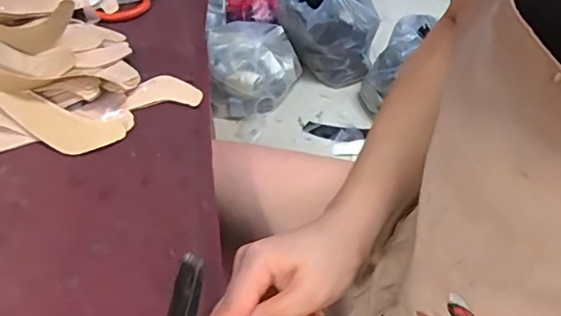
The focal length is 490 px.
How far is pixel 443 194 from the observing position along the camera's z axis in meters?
0.254

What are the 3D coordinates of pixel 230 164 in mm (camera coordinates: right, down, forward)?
(-59, 8, 586)

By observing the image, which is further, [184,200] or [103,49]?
[103,49]

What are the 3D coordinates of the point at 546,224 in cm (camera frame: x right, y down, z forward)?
(10.2, 2.6, 18.9)

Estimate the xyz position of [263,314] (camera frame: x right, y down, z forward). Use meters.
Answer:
(-0.010, 0.094, 0.294)

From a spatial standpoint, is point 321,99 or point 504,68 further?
point 321,99

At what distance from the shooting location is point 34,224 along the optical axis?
42.0 centimetres

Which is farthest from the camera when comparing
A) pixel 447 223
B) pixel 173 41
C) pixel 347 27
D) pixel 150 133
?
pixel 347 27

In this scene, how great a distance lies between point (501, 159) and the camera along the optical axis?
8.16 inches

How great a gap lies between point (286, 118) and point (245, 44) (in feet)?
0.808

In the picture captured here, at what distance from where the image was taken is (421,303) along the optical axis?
0.922 ft

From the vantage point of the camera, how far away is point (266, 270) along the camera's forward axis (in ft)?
0.991

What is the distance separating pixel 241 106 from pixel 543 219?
1.245m

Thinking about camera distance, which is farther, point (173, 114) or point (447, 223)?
point (173, 114)

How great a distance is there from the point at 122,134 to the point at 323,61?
1.067m

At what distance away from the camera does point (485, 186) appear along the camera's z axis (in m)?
0.220

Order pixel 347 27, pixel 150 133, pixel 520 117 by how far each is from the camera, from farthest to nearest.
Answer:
pixel 347 27 → pixel 150 133 → pixel 520 117

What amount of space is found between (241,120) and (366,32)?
0.441 m

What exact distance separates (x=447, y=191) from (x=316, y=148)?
1135mm

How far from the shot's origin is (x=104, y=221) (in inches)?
16.91

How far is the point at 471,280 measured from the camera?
22.6 centimetres

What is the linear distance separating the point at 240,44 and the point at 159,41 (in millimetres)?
884

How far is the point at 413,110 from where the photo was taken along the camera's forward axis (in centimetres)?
36.0
